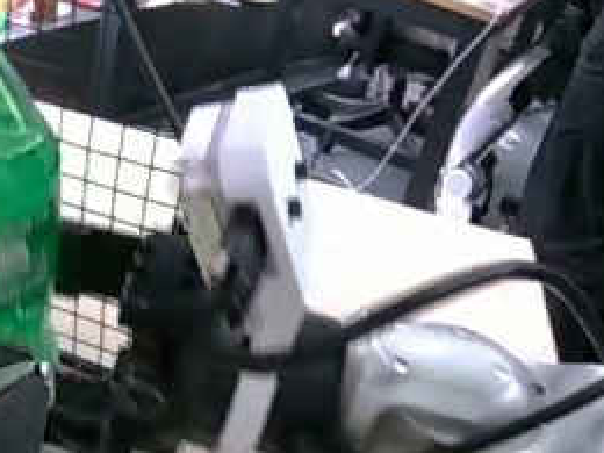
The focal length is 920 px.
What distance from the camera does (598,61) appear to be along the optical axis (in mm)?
1310

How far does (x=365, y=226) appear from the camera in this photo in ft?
2.206

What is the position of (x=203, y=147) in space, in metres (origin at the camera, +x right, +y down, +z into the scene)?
(-0.026, -0.021, 0.251)

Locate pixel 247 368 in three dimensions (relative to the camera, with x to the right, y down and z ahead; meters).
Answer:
(-0.016, 0.041, 0.261)

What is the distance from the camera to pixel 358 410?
275 millimetres

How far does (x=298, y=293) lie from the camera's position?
0.252 meters

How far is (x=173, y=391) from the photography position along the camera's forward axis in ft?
0.888

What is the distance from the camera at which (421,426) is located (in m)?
0.274

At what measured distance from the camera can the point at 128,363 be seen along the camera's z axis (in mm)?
274

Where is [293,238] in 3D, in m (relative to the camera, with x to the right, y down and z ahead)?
(-0.002, 0.003, 0.249)

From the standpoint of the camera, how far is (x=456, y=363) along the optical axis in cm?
28.6

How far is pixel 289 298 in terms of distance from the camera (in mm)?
251
